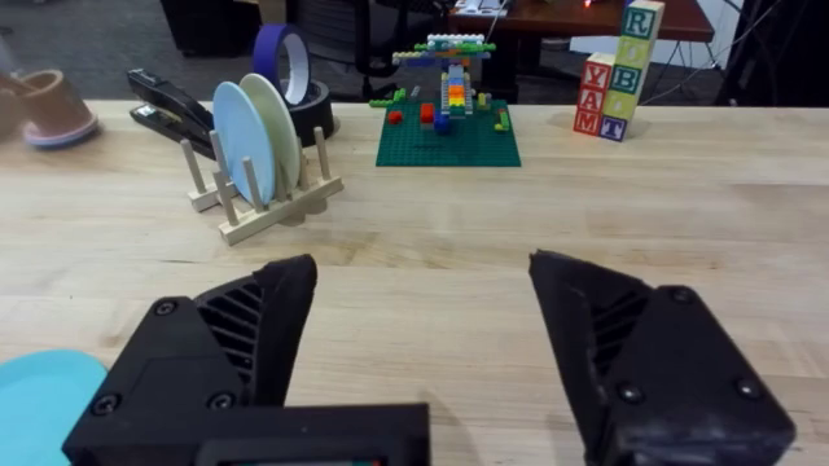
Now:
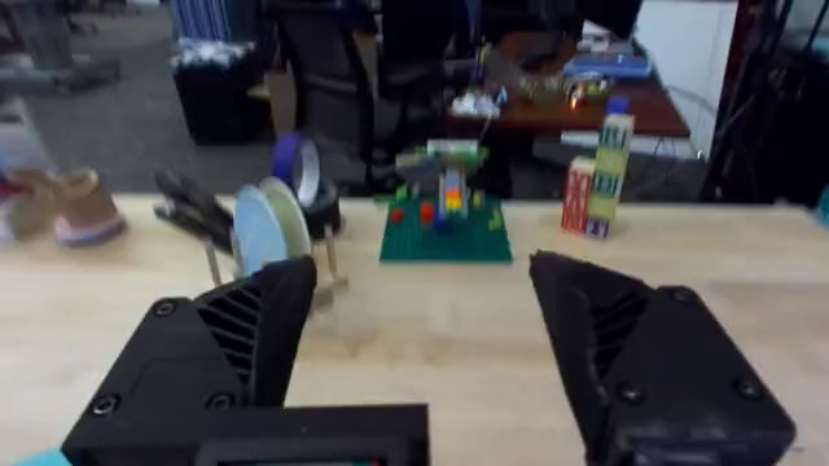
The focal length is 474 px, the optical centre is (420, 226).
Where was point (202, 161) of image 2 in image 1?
[191, 73]
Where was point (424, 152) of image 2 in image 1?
[424, 48]
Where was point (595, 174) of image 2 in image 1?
[614, 68]
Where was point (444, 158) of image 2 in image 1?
[447, 50]
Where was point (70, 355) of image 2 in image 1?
[48, 263]
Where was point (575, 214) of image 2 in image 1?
[590, 113]
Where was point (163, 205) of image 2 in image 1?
[139, 108]
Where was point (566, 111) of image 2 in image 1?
[579, 11]
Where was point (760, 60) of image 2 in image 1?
out of view
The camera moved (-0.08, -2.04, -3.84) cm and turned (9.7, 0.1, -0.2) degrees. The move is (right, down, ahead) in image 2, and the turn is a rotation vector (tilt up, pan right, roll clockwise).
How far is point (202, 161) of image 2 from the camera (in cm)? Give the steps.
In image 1: (191, 73)
Lens distortion: small
With the camera's turn undone = (191, 73) rotated by (-9.7, -0.1, 0.2) degrees = (199, 157)
Disparity in y = 157 - 161 = -4 px, too small to triangulate
Depth: about 311.9 cm
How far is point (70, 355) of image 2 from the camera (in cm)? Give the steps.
In image 1: (48, 263)
Lens distortion: small
With the camera's turn undone = (48, 263) rotated by (-9.7, -0.1, 0.2) degrees = (36, 344)
Disparity in x = 36 - 70 = -34 px
Pixels from centre = 36 - 420 = -384 px
Depth = (focal length * move right - pixels from centre * move ahead) / disparity = (474 * (-0.08) - (-384) * (-3.84)) / (-34) = (-37.92 - 1474.56) / (-34) = -1512.48 / (-34) = 44.5 cm
